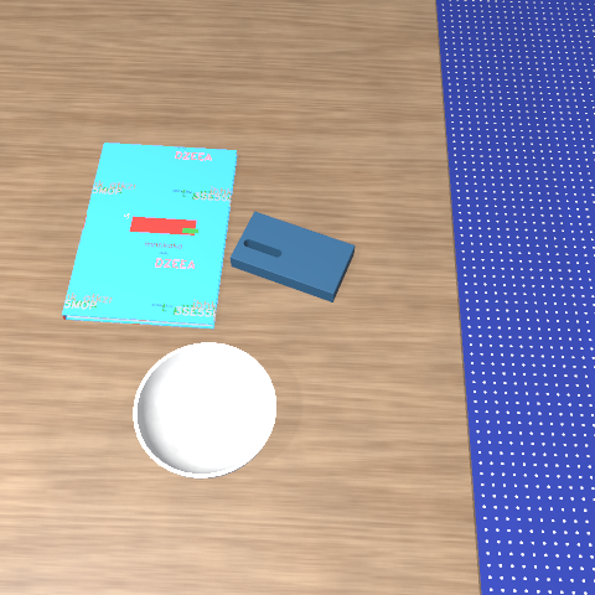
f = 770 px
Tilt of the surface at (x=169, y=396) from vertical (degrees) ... 41 deg
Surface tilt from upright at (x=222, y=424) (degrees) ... 90 deg
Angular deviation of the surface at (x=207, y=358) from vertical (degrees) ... 23 deg
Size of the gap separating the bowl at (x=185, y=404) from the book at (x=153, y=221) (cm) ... 4 cm
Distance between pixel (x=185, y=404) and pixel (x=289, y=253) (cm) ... 17 cm
